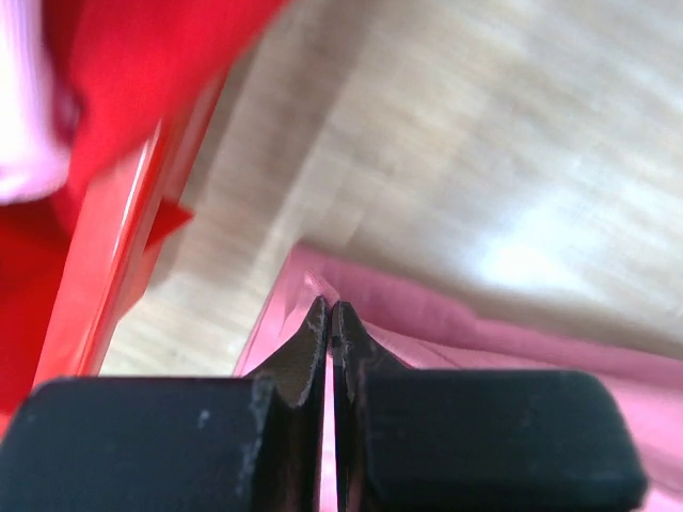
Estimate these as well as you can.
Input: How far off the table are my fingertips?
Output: 3.8 centimetres
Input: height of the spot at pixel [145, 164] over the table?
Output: 7.9 centimetres
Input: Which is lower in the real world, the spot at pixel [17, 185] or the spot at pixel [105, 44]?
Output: the spot at pixel [17, 185]
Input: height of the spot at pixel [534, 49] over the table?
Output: 0.0 centimetres
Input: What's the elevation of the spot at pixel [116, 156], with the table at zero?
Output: 8.2 centimetres
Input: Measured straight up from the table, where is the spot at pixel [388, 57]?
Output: 0.0 centimetres
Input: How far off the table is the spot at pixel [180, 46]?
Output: 8.3 centimetres
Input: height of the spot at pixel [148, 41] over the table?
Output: 8.4 centimetres
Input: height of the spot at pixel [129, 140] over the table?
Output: 8.2 centimetres
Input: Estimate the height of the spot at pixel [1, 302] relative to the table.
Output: 4.2 centimetres
